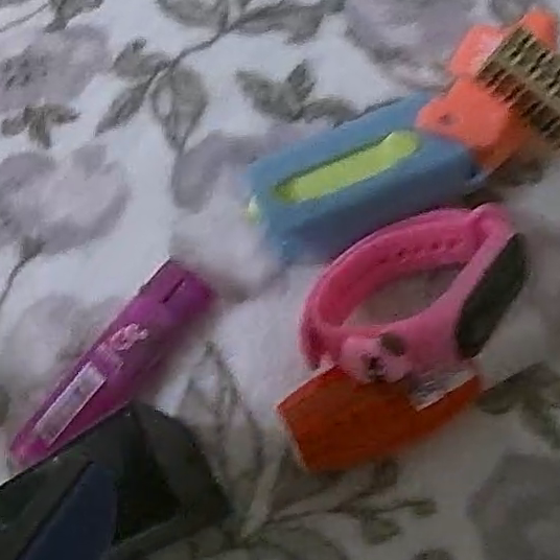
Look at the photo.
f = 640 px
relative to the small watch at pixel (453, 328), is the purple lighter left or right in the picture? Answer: left
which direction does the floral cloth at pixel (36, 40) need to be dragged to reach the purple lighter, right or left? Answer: right
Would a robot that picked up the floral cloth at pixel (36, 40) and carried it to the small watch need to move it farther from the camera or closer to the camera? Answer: closer
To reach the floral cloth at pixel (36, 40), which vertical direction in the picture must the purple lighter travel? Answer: up
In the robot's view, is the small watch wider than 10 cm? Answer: no
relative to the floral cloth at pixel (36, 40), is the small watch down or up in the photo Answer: down
